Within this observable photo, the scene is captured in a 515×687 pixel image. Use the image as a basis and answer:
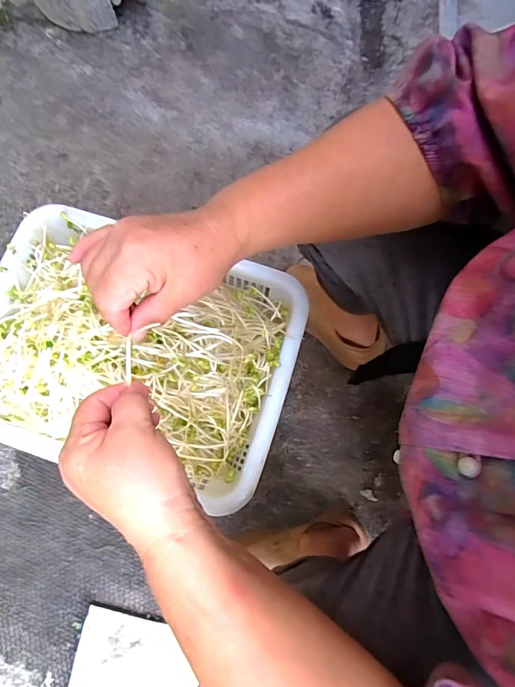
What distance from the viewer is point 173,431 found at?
16.75 inches

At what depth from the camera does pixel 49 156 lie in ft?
2.796

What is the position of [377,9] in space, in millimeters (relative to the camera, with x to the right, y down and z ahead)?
(319, -905, 1115)

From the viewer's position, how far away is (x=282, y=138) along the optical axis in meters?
0.923

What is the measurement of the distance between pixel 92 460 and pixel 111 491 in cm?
2.2

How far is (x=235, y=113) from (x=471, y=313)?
0.850 meters

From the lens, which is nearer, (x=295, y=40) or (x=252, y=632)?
(x=252, y=632)

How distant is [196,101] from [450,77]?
0.813 meters

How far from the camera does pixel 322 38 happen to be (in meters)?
1.036

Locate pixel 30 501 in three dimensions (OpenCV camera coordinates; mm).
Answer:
(-407, 282, 676)

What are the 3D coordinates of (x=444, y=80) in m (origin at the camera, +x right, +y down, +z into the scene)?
(0.112, -0.160, 0.251)

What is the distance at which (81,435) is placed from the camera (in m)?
0.238

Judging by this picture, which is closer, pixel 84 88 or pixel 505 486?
pixel 505 486

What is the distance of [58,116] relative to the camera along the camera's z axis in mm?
882

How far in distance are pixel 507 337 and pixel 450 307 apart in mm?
39

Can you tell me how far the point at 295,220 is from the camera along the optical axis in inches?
10.91

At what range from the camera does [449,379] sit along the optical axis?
25.4 centimetres

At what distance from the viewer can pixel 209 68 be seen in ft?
3.074

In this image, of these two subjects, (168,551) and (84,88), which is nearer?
(168,551)

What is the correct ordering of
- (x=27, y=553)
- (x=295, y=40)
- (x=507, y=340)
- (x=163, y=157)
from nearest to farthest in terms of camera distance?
(x=507, y=340) < (x=27, y=553) < (x=163, y=157) < (x=295, y=40)

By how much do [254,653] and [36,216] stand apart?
1.549 feet

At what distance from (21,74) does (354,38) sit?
843mm

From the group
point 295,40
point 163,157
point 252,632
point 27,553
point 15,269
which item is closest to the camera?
point 252,632
